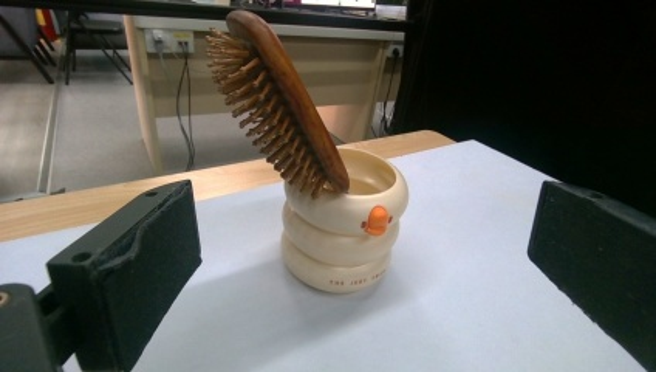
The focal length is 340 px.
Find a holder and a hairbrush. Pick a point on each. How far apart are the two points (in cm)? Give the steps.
Holder: at (345, 225), depth ≈ 24.7 cm
Hairbrush: at (277, 96), depth ≈ 18.8 cm
Difference across the image ≈ 8.9 cm
Depth difference = 24.7 − 18.8 = 5.9 cm
Straight-line distance = √(difference across the image² + depth difference²) = √(8.9² + 5.9²) = 10.7 cm
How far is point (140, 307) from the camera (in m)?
0.07
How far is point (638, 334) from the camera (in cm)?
6.7
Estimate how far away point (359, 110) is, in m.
1.97
